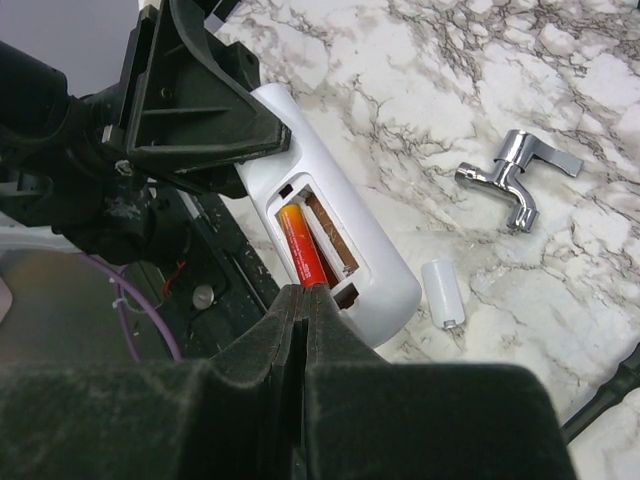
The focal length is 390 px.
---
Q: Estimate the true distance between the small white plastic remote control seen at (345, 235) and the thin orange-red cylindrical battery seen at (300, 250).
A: Approximately 1.9 cm
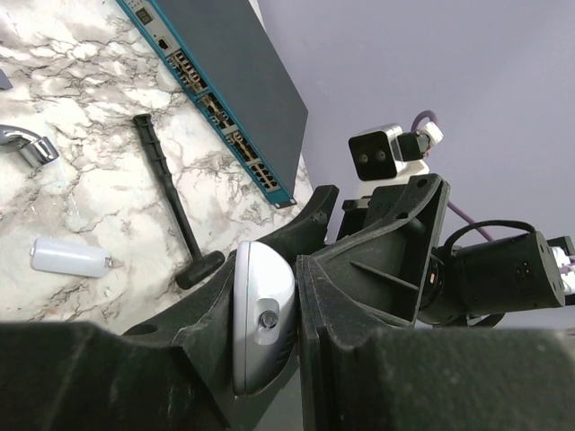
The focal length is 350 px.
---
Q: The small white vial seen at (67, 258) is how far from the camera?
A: Approximately 29.4 cm
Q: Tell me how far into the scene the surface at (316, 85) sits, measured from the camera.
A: Approximately 83.2 cm
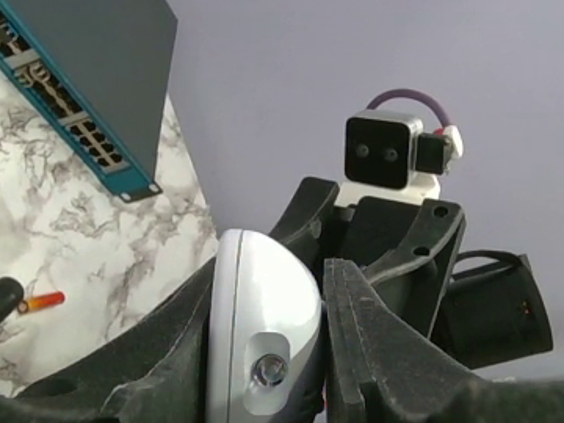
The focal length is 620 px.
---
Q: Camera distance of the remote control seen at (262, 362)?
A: Approximately 10.4 cm
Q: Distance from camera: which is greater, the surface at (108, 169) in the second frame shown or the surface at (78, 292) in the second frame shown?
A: The surface at (108, 169) in the second frame shown
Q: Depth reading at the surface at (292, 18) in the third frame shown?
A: Approximately 78.9 cm
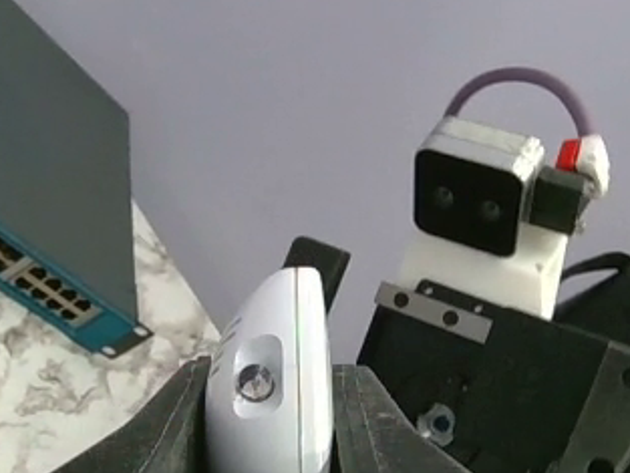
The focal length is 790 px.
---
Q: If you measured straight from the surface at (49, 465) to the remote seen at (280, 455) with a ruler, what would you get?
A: Approximately 41.7 cm
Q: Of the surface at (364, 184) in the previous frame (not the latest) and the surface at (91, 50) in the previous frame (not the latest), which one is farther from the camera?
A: The surface at (91, 50) in the previous frame (not the latest)
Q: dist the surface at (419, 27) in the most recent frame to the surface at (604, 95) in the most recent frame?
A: Approximately 18.4 cm
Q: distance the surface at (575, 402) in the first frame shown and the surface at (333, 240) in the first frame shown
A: Approximately 26.2 cm
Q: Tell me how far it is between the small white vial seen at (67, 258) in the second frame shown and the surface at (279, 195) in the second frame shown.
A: Approximately 37.9 cm
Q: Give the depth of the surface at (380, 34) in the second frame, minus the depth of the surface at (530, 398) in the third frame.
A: 72.1 cm
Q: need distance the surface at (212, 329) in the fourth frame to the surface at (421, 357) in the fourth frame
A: Approximately 52.6 cm
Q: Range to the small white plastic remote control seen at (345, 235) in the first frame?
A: Approximately 15.4 cm
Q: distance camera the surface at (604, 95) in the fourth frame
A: Approximately 74.0 cm
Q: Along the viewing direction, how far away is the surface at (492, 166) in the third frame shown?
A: Approximately 77.9 cm
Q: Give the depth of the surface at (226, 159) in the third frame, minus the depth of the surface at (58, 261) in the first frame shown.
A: 26.3 cm
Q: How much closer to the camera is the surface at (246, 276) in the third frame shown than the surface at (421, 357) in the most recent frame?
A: 18.3 cm
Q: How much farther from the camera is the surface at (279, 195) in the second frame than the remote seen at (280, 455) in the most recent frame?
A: 51.4 cm
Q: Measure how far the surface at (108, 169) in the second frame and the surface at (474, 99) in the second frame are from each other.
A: Approximately 68.9 cm
